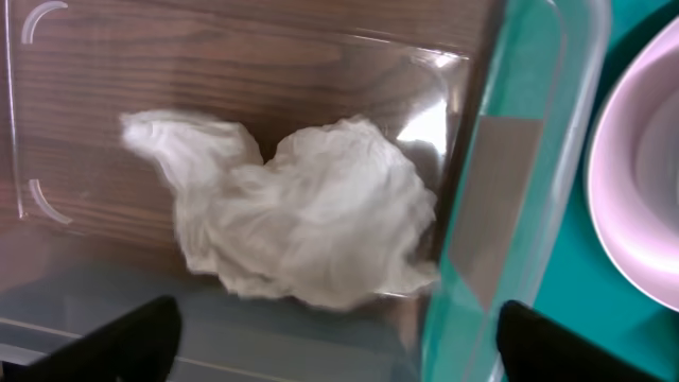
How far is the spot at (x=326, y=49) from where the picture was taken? 20.5 centimetres
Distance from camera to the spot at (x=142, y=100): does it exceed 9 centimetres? yes
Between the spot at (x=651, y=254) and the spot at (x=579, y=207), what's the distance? 4.8 centimetres
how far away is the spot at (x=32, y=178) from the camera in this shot 24.4 centimetres
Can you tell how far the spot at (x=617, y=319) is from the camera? 22.3 centimetres
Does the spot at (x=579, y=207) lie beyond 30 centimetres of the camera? no
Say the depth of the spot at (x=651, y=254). 20.4 centimetres
